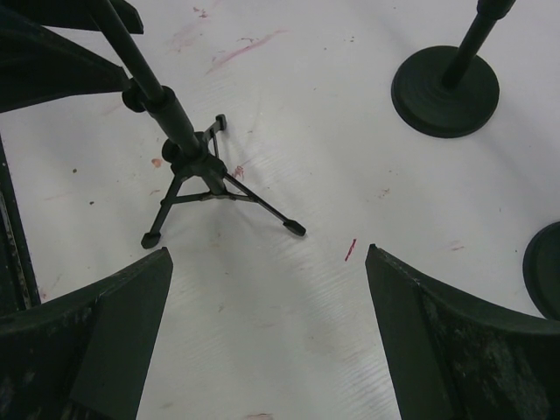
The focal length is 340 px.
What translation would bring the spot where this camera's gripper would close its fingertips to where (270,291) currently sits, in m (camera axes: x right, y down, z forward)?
(-0.005, 0.056, 0.175)

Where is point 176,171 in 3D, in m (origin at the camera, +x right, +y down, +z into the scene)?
(-0.083, -0.031, 0.269)

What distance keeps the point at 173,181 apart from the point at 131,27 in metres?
0.12

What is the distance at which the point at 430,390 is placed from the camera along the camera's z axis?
8.7cm

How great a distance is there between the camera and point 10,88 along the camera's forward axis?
0.528 feet

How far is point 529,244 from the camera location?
12.48 inches

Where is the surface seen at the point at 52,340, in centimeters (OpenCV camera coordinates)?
(-4.9, 2.7, 7.2)

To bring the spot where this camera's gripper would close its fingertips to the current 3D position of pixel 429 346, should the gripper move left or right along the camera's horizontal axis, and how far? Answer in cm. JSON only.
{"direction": "right", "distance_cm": 4.4}

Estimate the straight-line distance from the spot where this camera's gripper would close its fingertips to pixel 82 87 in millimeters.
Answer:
123

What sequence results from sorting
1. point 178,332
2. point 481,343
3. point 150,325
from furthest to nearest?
point 178,332, point 150,325, point 481,343

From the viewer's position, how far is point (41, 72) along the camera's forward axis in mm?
156

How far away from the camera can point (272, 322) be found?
1.034ft

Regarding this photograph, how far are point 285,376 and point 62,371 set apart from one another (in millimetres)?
256

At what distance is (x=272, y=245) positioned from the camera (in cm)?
33.8

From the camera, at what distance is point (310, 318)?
0.31 m

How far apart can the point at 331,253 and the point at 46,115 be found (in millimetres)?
372

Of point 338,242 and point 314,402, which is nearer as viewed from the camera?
point 314,402

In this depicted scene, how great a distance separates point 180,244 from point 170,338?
0.292 feet

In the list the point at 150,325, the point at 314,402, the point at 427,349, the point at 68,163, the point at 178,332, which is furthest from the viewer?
the point at 68,163

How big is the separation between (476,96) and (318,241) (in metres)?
0.22

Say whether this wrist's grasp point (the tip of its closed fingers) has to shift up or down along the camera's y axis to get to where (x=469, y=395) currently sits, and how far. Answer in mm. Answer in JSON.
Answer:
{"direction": "down", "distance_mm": 18}

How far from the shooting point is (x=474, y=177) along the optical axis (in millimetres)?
343

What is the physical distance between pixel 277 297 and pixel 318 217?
8.7 cm

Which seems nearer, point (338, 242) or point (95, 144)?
point (338, 242)

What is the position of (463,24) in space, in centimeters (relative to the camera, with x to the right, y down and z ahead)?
(21.5, -22.3, 40.2)

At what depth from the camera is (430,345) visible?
3.43 inches

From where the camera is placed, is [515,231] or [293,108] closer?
[515,231]
